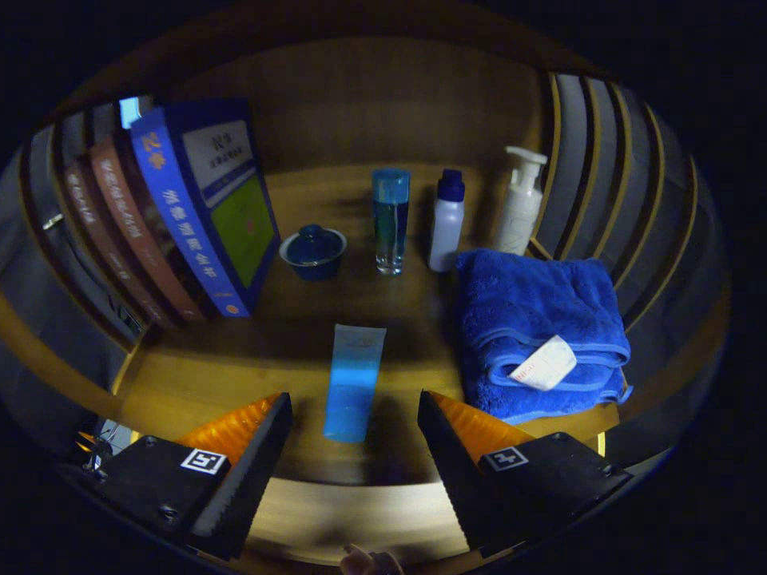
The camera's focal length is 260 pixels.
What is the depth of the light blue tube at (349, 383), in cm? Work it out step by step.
Physical size ≈ 4.2 cm
Edges: (329, 381), (375, 387)
Apparent size = √((375 - 329)² + (387 - 381)²) = 46 px
Depth = focal length × physical size / apparent size = 260 × 4.2 / 46 = 23.7 cm
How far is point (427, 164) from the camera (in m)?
0.30
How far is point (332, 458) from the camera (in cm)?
17.7
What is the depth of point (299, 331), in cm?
28.1
